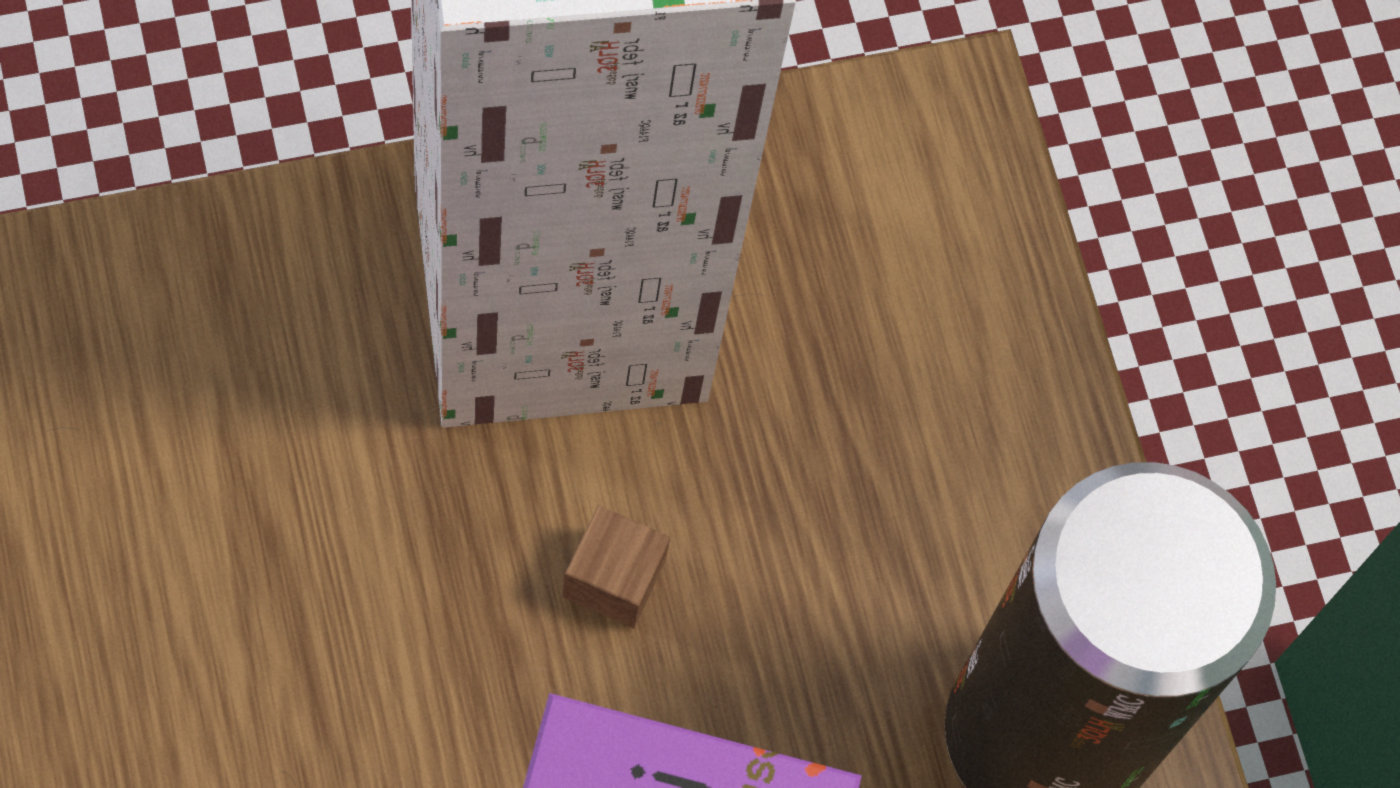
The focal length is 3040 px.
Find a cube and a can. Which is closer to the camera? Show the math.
Cube: pixel (615, 566), depth ≈ 76.2 cm
Can: pixel (1112, 633), depth ≈ 64.5 cm
Compare the depths: 64.5 < 76.2
Answer: can
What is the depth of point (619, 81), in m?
0.622
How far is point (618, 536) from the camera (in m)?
0.765
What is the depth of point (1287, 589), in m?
1.754
